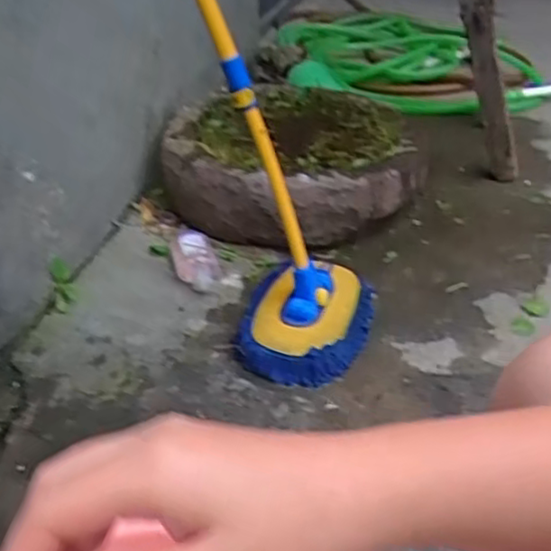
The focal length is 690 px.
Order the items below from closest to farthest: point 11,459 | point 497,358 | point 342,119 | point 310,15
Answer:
point 11,459 → point 497,358 → point 342,119 → point 310,15

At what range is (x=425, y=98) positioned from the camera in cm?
183.1

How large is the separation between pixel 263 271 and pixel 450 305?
0.320 meters

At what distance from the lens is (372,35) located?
2093 mm

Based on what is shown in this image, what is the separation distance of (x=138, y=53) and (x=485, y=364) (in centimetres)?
82.5

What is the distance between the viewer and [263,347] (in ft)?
3.250

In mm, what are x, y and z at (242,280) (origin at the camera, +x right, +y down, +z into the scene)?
(-57, 8, 1180)

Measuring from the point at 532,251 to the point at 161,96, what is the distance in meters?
0.777

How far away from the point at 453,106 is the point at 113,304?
3.622ft

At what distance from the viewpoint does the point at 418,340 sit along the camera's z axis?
105.8cm

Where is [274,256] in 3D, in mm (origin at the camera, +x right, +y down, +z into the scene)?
(-1, -34, 1228)

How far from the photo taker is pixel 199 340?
1062mm

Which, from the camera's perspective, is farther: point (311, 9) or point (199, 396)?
point (311, 9)

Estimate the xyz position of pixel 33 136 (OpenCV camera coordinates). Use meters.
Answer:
(-0.342, -0.197, 0.986)

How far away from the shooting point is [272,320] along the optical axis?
1.037m

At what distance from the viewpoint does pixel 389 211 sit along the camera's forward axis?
1.250 meters

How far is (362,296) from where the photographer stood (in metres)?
1.123

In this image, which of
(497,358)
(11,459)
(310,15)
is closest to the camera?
(11,459)

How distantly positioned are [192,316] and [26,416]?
0.286 metres

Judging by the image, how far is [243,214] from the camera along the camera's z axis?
1.208 meters

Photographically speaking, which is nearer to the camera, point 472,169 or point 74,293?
point 74,293

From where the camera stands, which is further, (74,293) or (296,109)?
(296,109)

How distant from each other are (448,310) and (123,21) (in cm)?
74.3
